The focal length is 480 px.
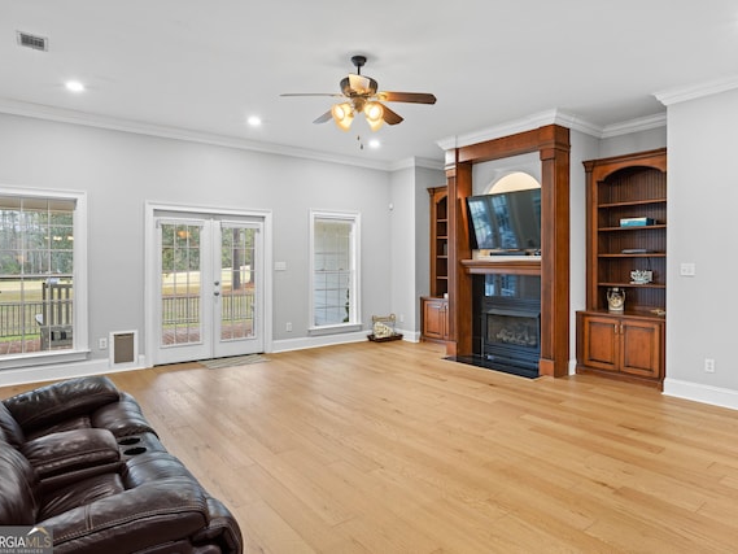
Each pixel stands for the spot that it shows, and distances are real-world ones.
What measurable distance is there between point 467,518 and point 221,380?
147 inches

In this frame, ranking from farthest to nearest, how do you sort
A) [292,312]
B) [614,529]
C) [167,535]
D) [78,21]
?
[292,312], [78,21], [614,529], [167,535]

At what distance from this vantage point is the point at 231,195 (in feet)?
22.2

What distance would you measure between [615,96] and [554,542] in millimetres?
4411

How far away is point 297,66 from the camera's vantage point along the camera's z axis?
14.1 feet

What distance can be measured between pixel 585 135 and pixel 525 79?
1825 millimetres

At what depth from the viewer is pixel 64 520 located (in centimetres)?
131

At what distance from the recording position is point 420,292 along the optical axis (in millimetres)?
8076

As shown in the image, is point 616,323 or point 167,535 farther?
point 616,323

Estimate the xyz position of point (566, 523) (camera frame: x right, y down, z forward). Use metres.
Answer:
(1.03, 1.28, 2.47)

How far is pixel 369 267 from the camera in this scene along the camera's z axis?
816cm

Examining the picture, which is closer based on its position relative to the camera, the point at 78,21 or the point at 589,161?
the point at 78,21

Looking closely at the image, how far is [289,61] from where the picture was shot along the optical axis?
418 centimetres

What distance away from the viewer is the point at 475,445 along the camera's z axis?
3.54 meters

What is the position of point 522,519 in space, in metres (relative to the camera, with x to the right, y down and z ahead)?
(0.81, 1.29, 2.52)

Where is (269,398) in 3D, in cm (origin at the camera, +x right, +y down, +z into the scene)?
(-99, 121, 480)

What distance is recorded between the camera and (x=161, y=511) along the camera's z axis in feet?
4.47

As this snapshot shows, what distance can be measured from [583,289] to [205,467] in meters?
4.70

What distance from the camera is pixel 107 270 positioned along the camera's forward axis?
5.86 metres

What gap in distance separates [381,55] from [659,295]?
13.8ft

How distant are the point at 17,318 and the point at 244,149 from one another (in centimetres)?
341

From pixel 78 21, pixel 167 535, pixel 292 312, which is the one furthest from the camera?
pixel 292 312

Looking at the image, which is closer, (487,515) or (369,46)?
(487,515)
